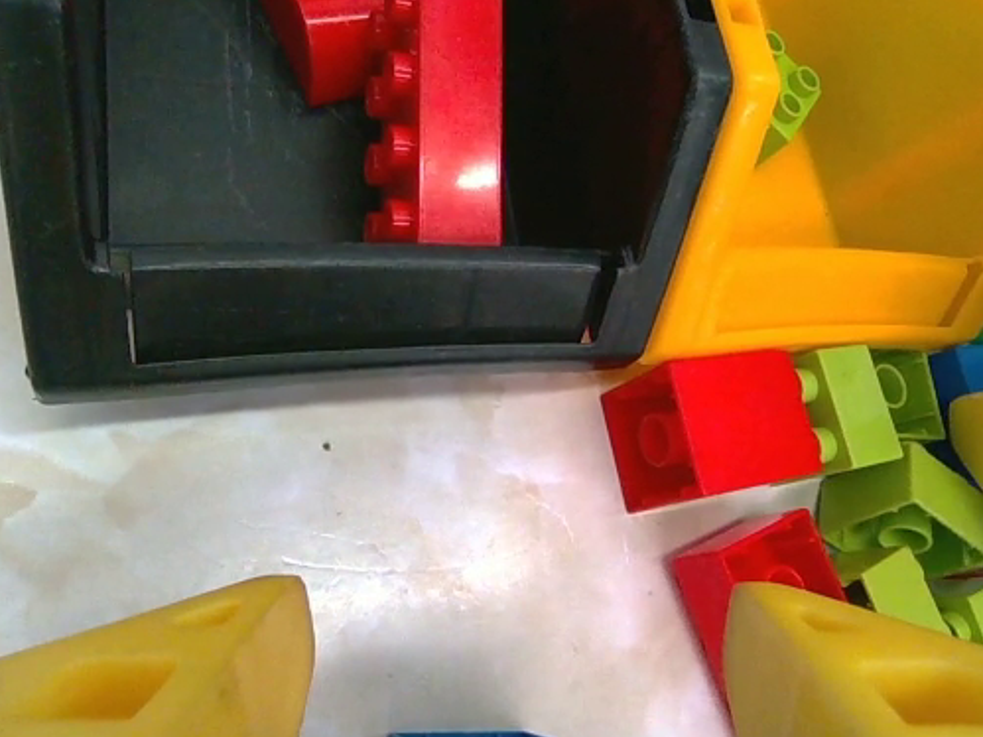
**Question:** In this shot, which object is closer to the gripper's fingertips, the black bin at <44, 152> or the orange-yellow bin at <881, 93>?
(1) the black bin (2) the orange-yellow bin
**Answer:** 1

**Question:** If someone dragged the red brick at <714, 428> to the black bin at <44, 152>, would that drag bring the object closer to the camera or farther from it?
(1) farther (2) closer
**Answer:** 2

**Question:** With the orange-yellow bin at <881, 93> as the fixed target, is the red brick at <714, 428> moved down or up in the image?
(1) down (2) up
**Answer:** 2

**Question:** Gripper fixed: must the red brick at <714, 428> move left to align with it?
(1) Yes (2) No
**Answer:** 1

